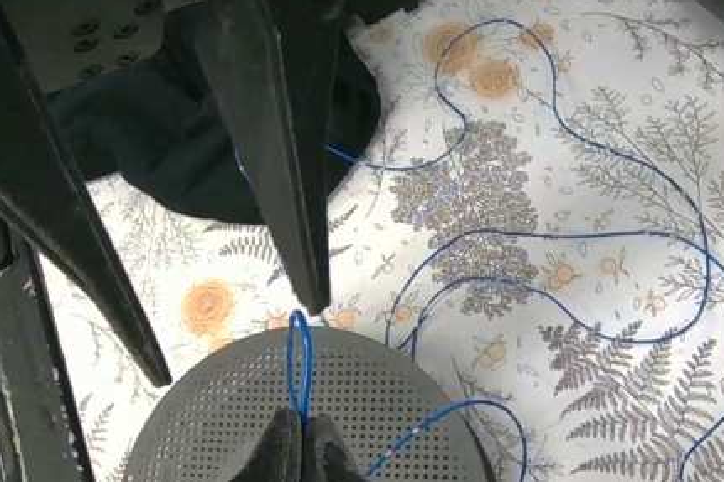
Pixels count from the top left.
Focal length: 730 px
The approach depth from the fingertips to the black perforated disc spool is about one hundred thirty-five millimetres.
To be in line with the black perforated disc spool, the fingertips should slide thirty-three millimetres right.
